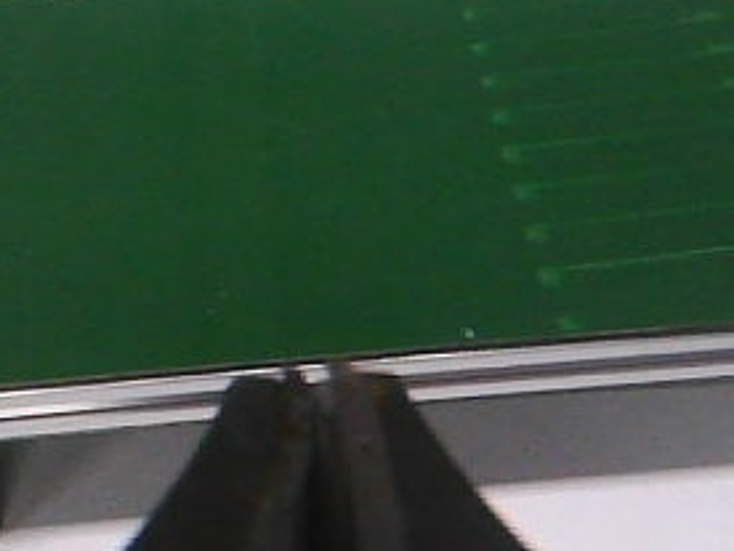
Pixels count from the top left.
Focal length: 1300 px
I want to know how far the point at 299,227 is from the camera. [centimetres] It's about 35.2 cm away.
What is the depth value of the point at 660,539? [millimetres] Roughly 378 mm.
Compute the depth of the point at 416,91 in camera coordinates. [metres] About 0.386 m from the camera.
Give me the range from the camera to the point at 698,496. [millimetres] Roughly 386 mm from the viewpoint.
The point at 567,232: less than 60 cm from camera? Yes.
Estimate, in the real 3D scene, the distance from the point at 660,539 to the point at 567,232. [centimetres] I get 9.2 cm.
